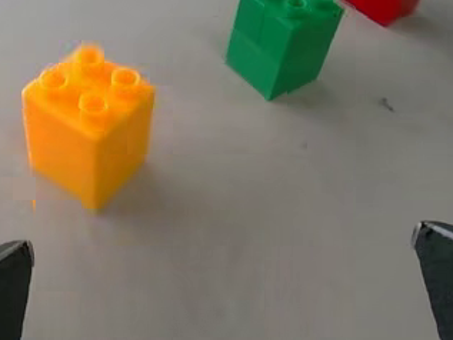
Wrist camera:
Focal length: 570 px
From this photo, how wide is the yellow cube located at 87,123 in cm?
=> 5.0 cm
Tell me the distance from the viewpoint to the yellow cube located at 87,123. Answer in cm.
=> 17.6 cm
